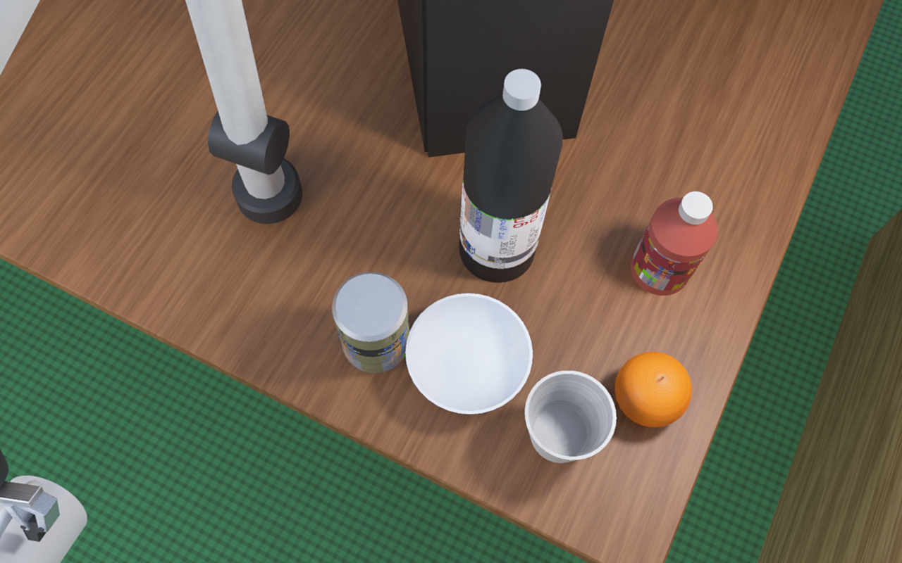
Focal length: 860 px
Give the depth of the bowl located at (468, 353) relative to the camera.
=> 937 mm.
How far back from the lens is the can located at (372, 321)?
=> 837 mm.
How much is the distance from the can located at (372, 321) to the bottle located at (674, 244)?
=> 315 mm.
